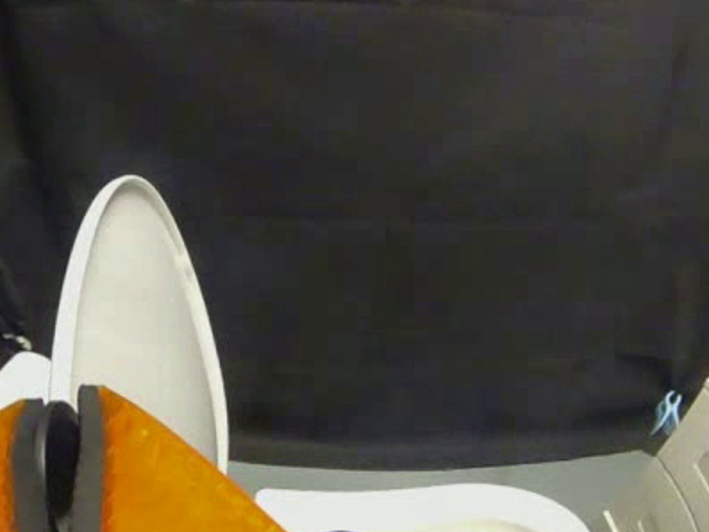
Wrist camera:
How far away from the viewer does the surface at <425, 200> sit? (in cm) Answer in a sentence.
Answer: The camera sees the surface at <425, 200> at a depth of 110.7cm.
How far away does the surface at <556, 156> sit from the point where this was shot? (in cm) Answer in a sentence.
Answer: The range from the camera to the surface at <556, 156> is 110.2cm.
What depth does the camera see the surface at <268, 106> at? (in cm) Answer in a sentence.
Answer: The image puts the surface at <268, 106> at a depth of 98.4cm.
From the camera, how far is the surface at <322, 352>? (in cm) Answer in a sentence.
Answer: The camera's distance to the surface at <322, 352> comes out to 126.7cm.
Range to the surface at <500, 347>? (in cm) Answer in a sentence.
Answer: Judging by eye, the surface at <500, 347> is 130.6cm from the camera.
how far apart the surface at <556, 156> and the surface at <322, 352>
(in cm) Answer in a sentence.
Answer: A straight line from the surface at <556, 156> to the surface at <322, 352> would be 65.7cm long.
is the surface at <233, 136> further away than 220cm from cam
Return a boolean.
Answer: false
